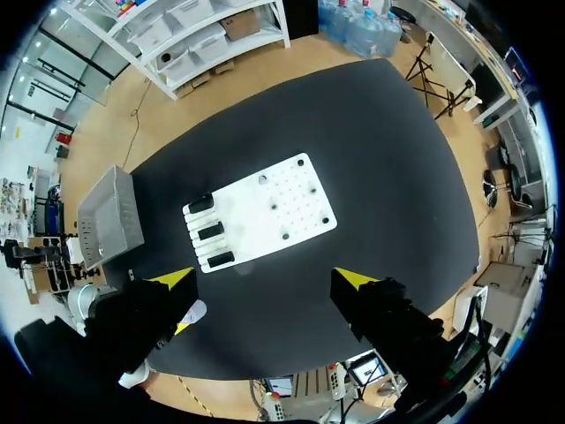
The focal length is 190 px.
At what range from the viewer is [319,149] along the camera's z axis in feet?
1.177

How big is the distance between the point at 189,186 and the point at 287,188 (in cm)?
22.6

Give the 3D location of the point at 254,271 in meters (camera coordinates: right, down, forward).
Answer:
(-0.033, 0.133, 0.361)

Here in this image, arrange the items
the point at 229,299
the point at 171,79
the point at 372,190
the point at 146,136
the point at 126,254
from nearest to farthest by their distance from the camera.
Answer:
the point at 372,190 → the point at 229,299 → the point at 126,254 → the point at 171,79 → the point at 146,136

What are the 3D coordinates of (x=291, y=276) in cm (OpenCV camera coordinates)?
(4.1, 13.7, 34.8)

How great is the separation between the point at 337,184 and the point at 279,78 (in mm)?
1297

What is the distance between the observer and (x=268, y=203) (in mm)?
361

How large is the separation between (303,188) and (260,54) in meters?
1.610

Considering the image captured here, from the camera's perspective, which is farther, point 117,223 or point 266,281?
point 117,223

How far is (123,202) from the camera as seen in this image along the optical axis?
1.241ft

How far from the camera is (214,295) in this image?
371mm

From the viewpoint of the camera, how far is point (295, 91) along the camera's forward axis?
14.93 inches

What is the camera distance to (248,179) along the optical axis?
373 mm

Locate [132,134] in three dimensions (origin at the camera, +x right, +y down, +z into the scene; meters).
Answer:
(-1.431, -0.741, 1.439)

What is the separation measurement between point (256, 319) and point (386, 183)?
0.397 metres

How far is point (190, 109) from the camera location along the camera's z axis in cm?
132.8

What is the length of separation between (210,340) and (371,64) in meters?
0.856

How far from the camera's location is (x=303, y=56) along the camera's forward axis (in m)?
1.195

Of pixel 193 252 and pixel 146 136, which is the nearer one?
pixel 193 252

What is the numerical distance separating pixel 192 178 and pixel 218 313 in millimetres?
318

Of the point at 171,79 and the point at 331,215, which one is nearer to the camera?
the point at 331,215

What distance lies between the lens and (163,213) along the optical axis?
1.351 ft

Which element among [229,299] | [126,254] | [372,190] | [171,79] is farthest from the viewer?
[171,79]
